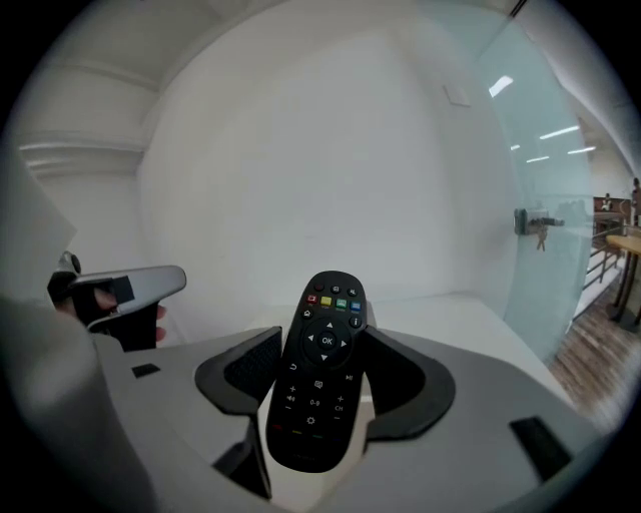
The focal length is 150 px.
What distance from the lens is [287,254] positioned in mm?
539

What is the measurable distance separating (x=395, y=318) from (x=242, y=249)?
0.613 metres

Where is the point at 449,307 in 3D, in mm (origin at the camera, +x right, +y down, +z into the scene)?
(409, 167, 387)

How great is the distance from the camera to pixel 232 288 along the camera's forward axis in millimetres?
652

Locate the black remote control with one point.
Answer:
[318,373]

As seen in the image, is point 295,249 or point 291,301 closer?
point 295,249

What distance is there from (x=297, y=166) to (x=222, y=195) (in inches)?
13.73

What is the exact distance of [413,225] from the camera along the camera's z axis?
42.0 centimetres

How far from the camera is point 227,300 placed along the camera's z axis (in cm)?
68.5

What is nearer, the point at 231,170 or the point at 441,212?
the point at 441,212

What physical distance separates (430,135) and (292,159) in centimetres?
44.6

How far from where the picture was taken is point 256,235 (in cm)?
54.9

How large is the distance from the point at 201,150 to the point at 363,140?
2.328 ft

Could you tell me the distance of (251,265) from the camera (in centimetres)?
59.0

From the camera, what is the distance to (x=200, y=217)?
1.968 ft

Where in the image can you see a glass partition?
(562,199)

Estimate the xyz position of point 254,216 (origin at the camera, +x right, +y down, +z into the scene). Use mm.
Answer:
(-251, -143, 531)

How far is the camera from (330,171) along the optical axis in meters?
0.434
